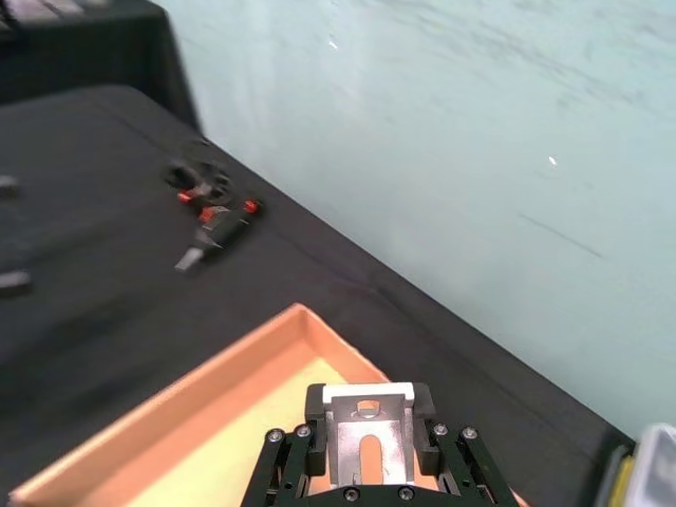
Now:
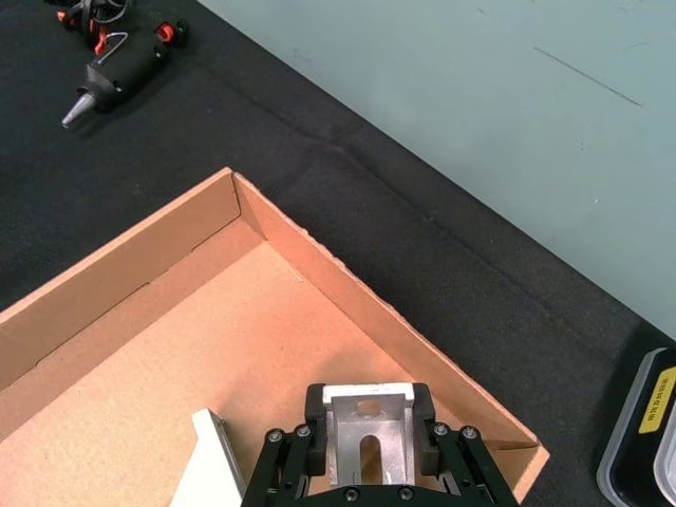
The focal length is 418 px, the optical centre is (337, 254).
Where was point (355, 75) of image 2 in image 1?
[378, 225]
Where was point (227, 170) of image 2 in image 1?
[297, 304]
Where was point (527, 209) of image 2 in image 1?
[531, 339]
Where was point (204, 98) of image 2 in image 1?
[274, 252]
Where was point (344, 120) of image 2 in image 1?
[376, 270]
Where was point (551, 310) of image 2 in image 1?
[538, 415]
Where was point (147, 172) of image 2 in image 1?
[235, 304]
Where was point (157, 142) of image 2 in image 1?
[242, 283]
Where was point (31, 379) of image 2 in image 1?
[153, 452]
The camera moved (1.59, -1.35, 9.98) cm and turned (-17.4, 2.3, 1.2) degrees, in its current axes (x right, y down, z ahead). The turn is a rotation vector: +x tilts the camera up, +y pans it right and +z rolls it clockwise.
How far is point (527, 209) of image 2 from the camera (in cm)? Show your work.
Same point in image 1: (531, 339)
Lens distortion: small
Without the rotation = (531, 339) rotated by (17.4, -2.3, -1.2) degrees = (509, 207)
Parallax in x = 509 - 527 = -18 px
Pixels from centre = 509 - 337 = 172 px
Depth = (focal length · move right - pixels from centre · move ahead) / parallax = (418 · 1.59 - 172 · 9.98) / (-18) = (664.62 - 1716.56) / (-18) = -1051.94 / (-18) = 58.4 cm
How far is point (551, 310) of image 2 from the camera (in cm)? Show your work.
Same point in image 1: (538, 415)
Lens distortion: small
Without the rotation = (538, 415) rotated by (17.4, -2.3, -1.2) degrees = (508, 276)
Parallax in x = 508 - 551 = -43 px
Pixels from centre = 508 - 337 = 171 px
Depth = (focal length · move right - pixels from centre · move ahead) / parallax = (418 · 1.59 - 171 · 9.98) / (-43) = (664.62 - 1706.58) / (-43) = -1041.96 / (-43) = 24.2 cm
